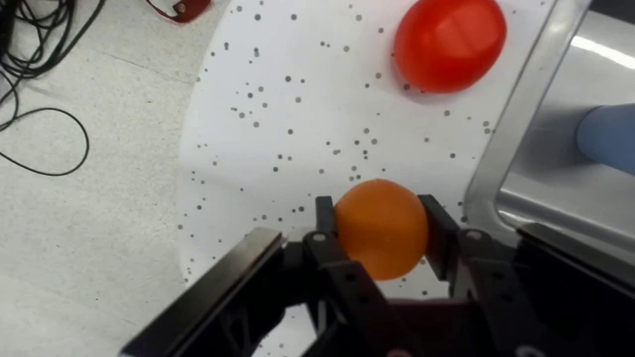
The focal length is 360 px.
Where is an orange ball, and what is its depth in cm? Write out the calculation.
Location: (380, 212)
Edges: (348, 192), (418, 262)
Size in the image = sqrt((418 - 348)^2 + (262 - 192)^2) = 99 px
Physical size: about 4.0 cm
Distance from the camera = focal length * physical size / size in the image = 360 * 4.0 / 99 = 14.5 cm
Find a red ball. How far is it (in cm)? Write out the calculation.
Location: (453, 30)
Edges: (394, 46), (502, 46)
Size in the image = 502 - 394 = 108 px
Physical size: about 4.6 cm
Distance from the camera = focal length * physical size / size in the image = 360 * 4.6 / 108 = 15.3 cm
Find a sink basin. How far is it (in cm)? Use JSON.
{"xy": [539, 184], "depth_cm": 25.2}
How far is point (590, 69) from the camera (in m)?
0.24
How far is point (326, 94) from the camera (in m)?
0.20
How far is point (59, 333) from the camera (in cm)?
99.7
